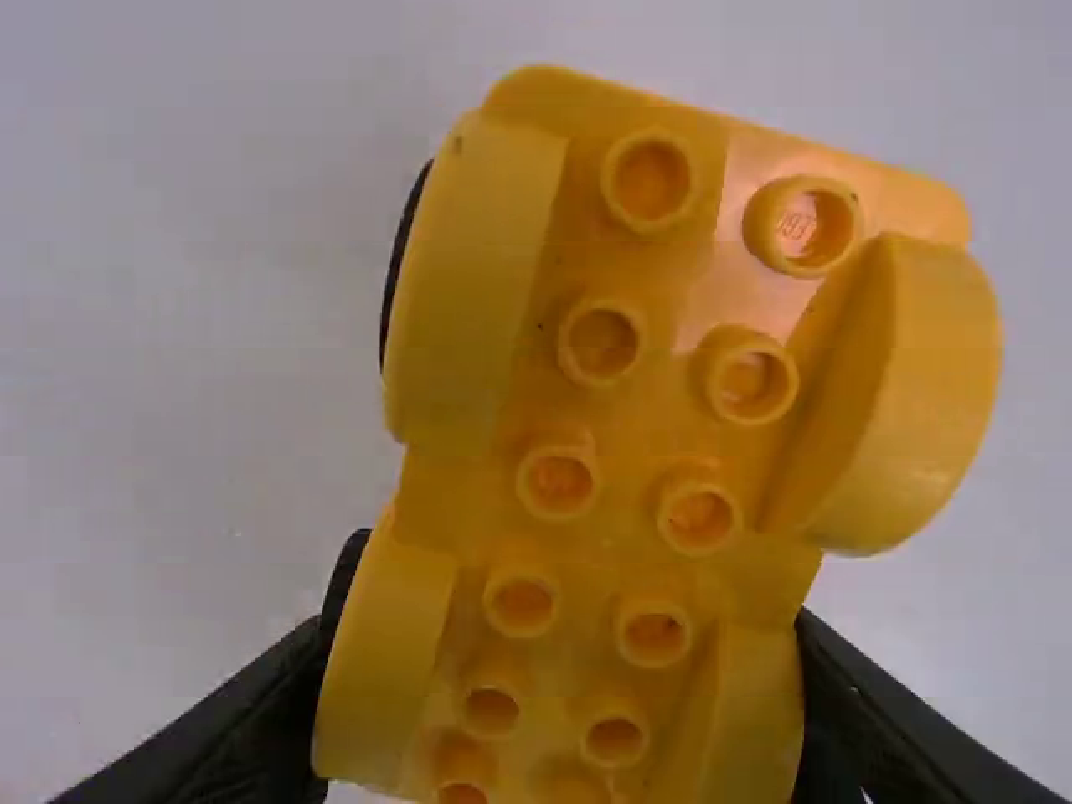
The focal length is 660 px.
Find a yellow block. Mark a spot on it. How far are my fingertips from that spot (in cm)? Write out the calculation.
Where the fingertips would meet: at (553, 645), depth ≈ 9.5 cm
Yellow block: at (694, 350), depth ≈ 6.7 cm
Ahead = object depth - fingertip depth = 6.7 - 9.5 = -2.8 cm
Right of the fingertips ≈ 1.4 cm
Down from the fingertips ≈ -4.0 cm
Total distance = √(ahead² + right² + down²) = √((-2.8)² + 1.4² + (-4.0)²) = 5.1 cm
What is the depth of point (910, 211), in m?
0.07
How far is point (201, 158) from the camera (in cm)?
14.8
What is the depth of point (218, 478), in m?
0.17
